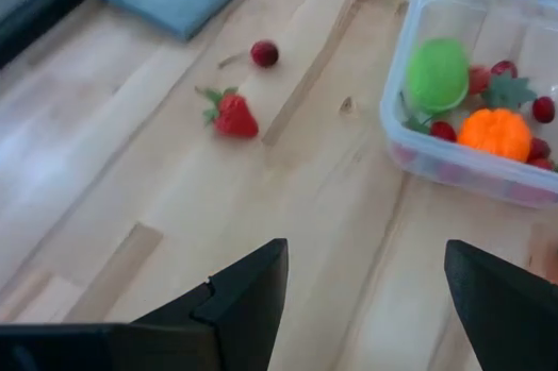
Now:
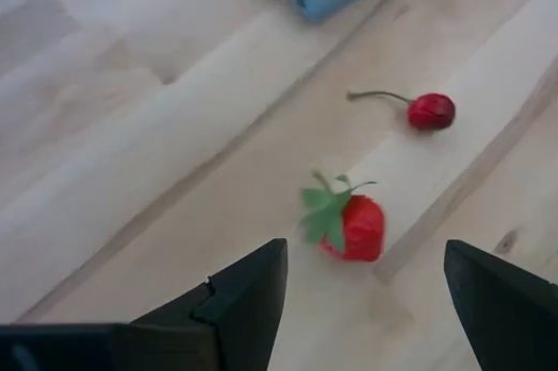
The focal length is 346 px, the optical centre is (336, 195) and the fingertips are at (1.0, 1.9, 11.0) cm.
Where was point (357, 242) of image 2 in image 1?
[229, 117]
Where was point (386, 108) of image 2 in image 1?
[242, 65]
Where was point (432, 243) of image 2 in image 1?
[297, 120]
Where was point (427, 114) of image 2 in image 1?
[261, 52]
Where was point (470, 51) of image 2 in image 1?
[285, 23]
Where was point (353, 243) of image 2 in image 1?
[228, 118]
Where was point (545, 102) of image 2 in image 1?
[343, 30]
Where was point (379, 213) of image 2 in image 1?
[241, 99]
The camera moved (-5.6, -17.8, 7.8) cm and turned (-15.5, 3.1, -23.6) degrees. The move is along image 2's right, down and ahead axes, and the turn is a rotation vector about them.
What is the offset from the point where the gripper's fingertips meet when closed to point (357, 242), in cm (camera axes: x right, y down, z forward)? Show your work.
In image 1: (229, 117)
Lens distortion: small
Without the rotation = (229, 117) rotated by (15.5, -3.1, 23.6) degrees = (261, -38)
Shift in y = -38 - 242 = -280 px
Pixels from centre = -38 - 195 = -233 px
Depth = (focal length · move down - pixels from centre · move ahead) / shift = (346 · (-17.8) - (-233) · 7.8) / (-280) = (-6158.8 - (-1817.4)) / (-280) = -4341.4 / (-280) = 15.5 cm
Right of the camera = (x - centre x) · depth / focal length = (357 - 336) · 15.5 / 346 = 0.9 cm
Down from the camera = (y - centre y) · depth / focal length = (242 - 195) · 15.5 / 346 = 2.1 cm
Offset = (right, down, depth) - fingertips = (0.9, 2.1, 15.5) - (1.0, 1.9, 11.0) = (-0.1, 0.2, 4.5) cm
Between the fingers? no
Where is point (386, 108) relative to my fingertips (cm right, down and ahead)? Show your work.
In image 1: (242, 65)
Lens distortion: small
Without the rotation = (242, 65) rotated by (15.5, -3.1, 23.6) degrees = (297, -96)
Shift in y = -96 - 108 = -204 px
Pixels from centre = -96 - 195 = -291 px
Depth = (focal length · move down - pixels from centre · move ahead) / shift = (346 · (-17.8) - (-291) · 7.8) / (-204) = (-6158.8 - (-2269.8)) / (-204) = -3889 / (-204) = 19.1 cm
Right of the camera = (x - centre x) · depth / focal length = (386 - 336) · 19.1 / 346 = 2.8 cm
Down from the camera = (y - centre y) · depth / focal length = (108 - 195) · 19.1 / 346 = -4.8 cm
Offset = (right, down, depth) - fingertips = (2.8, -4.8, 19.1) - (1.0, 1.9, 11.0) = (1.8, -6.7, 8.1) cm
Between the fingers? no
